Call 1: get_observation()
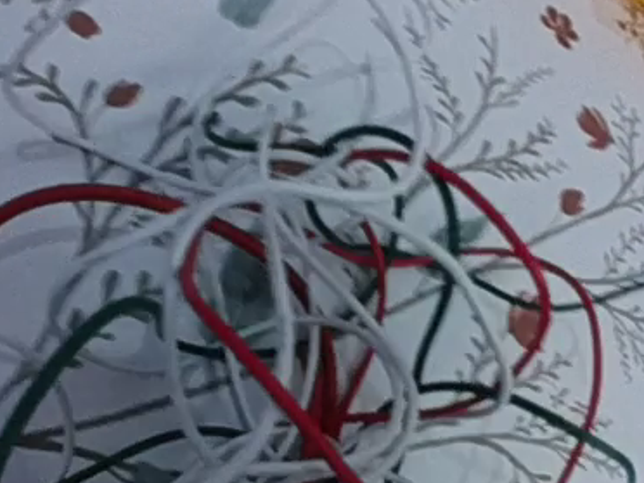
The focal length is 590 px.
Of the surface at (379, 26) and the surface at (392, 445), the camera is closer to the surface at (392, 445).
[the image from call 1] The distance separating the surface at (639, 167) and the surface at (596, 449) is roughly 9.7 cm.
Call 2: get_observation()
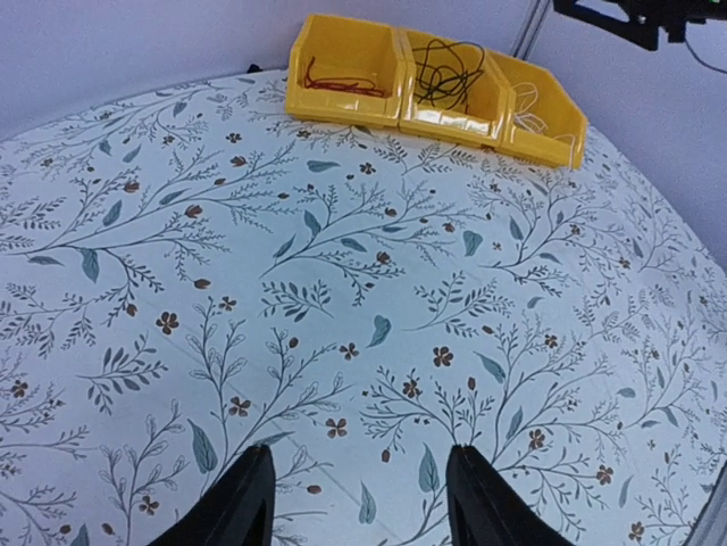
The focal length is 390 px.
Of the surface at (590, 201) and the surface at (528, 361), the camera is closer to the surface at (528, 361).
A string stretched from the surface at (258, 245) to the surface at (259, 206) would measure 4.3 cm.
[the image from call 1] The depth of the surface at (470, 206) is 15.1 cm.
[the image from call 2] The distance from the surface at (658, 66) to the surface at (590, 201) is 34.7 cm.
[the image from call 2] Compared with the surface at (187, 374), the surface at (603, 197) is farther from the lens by 21.8 cm.
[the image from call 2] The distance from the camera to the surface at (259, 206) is 32.3 cm.
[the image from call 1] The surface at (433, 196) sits 14.8 cm from the camera.
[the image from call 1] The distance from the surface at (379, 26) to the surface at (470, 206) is 5.7 cm.
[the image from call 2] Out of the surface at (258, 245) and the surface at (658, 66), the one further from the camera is the surface at (658, 66).
